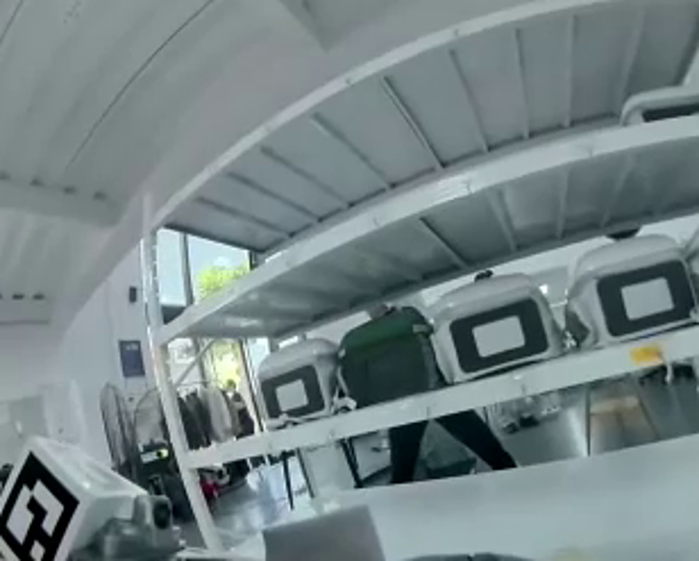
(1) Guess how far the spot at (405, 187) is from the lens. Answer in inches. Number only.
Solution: 59.3
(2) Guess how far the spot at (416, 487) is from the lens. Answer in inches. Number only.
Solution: 46.2
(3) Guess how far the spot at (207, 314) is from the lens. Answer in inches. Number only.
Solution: 41.8
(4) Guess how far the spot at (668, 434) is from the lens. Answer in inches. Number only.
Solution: 59.0
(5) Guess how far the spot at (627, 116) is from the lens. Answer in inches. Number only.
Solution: 29.4
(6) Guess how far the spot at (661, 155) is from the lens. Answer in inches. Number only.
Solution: 23.7
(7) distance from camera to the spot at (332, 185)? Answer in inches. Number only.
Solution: 56.7
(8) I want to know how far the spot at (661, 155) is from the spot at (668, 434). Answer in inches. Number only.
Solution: 85.9
